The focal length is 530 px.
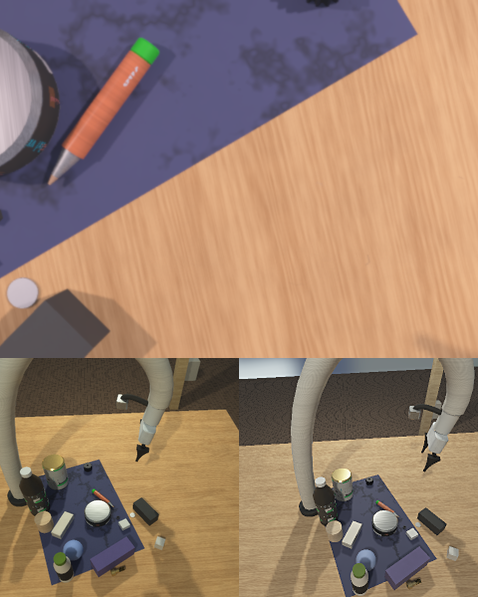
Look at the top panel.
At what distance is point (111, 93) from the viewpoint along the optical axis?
1.004 ft

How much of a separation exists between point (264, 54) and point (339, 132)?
0.07 m

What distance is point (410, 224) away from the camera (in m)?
0.31

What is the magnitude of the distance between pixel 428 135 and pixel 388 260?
7.9 cm

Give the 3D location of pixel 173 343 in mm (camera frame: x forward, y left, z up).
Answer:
(316, 39, -99)

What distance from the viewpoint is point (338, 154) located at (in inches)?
12.46

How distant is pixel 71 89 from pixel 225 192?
11.3 cm

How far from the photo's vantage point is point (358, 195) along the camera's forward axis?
12.42 inches

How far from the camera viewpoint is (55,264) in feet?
1.05

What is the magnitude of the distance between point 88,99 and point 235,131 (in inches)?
3.60

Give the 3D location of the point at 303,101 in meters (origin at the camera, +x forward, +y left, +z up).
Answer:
(0.318, -0.039, 0.047)

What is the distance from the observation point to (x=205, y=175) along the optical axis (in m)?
0.32

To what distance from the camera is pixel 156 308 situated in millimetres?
317

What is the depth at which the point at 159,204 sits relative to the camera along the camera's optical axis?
0.32 m

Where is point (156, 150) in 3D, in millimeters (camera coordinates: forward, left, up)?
(319, 50, 17)

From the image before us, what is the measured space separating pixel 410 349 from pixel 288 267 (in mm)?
88

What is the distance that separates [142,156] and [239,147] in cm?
5.9

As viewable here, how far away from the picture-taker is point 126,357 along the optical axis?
0.32 meters
